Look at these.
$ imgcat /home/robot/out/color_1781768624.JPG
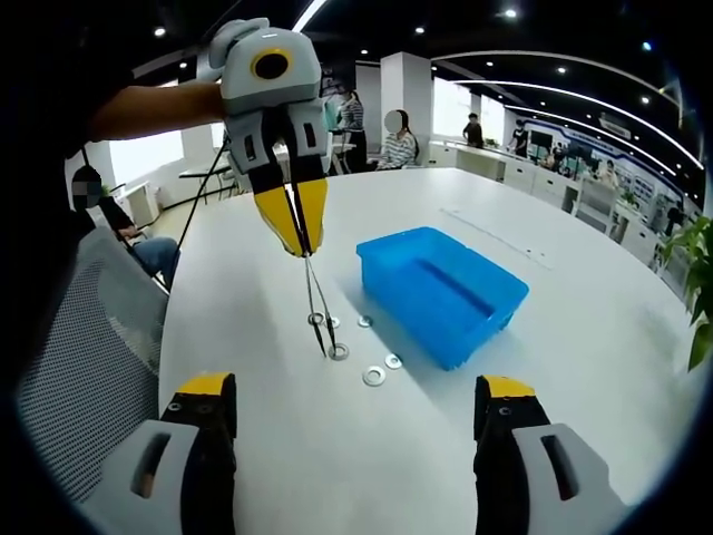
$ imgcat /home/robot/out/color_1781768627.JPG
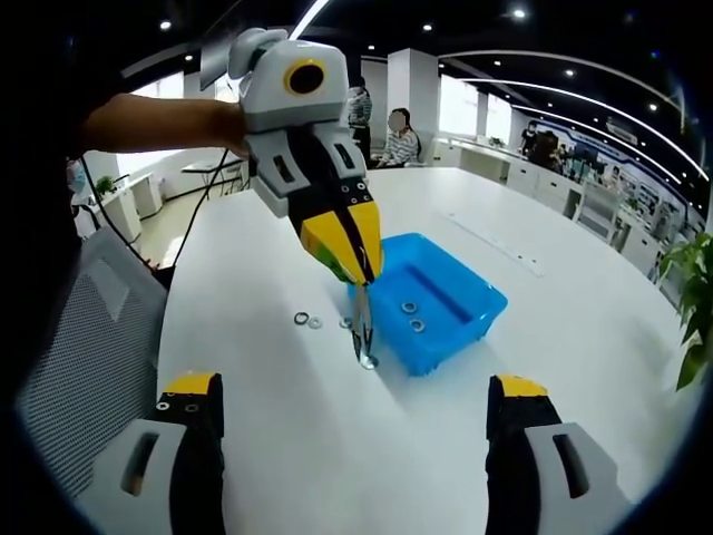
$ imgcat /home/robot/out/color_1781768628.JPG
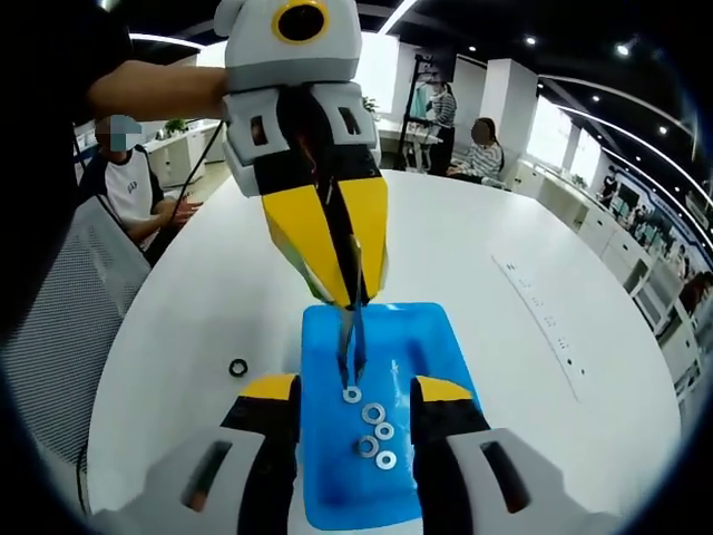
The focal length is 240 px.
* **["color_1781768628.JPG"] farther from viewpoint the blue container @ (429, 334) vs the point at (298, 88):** The blue container @ (429, 334).
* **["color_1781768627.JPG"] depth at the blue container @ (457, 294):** 27.3 cm.
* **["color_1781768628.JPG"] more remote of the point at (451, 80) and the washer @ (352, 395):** The point at (451, 80).
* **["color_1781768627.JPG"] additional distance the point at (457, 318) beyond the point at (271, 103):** 14.4 cm.
